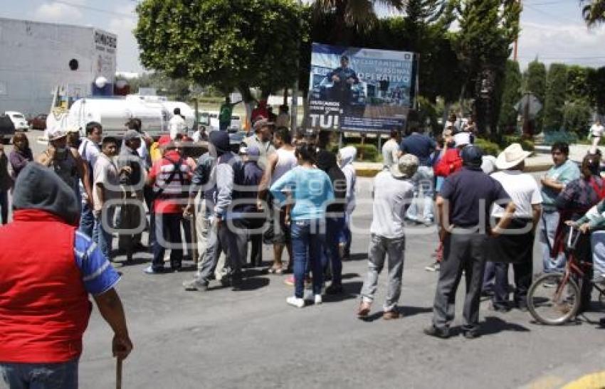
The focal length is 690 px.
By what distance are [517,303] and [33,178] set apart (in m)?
5.74

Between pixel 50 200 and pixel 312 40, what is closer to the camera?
pixel 50 200

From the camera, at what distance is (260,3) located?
66.9ft

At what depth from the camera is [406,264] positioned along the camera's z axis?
31.1 feet

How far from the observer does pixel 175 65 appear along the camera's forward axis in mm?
20797

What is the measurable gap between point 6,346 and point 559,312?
5527 millimetres

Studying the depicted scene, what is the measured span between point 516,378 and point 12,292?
3988 millimetres

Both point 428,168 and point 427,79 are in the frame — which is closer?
point 428,168

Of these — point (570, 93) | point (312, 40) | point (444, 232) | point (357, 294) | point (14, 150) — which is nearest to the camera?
point (444, 232)

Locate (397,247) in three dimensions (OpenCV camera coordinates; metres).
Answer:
(0.92, 0.52, 6.70)

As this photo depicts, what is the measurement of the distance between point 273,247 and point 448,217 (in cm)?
333

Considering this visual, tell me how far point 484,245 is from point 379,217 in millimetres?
1022

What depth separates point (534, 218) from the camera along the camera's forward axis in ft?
22.8

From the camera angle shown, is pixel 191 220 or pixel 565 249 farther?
pixel 191 220

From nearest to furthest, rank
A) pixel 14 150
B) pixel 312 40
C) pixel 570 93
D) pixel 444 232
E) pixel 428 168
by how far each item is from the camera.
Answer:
pixel 444 232
pixel 14 150
pixel 428 168
pixel 312 40
pixel 570 93

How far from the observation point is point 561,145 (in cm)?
775

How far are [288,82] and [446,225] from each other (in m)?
16.1

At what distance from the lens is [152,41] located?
21.5 meters

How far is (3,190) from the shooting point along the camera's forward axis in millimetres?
10477

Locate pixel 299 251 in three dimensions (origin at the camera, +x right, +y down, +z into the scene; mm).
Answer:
(-33, 594, 7191)

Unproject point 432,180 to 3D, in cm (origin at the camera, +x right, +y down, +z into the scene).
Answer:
(238, -26, 1264)

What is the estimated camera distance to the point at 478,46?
26031 millimetres

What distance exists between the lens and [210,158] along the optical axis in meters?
7.84
